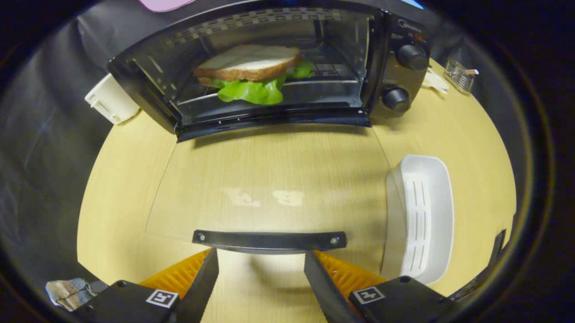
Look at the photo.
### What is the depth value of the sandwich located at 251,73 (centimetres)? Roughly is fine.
roughly 16 cm

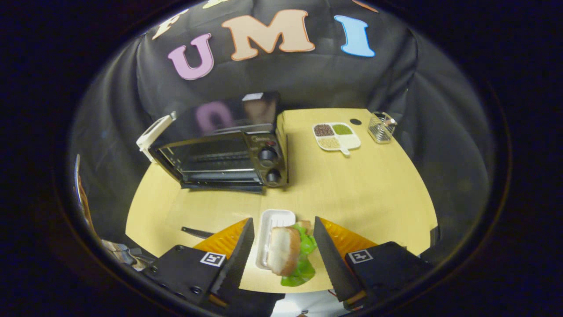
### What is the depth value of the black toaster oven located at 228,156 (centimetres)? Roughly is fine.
roughly 41 cm

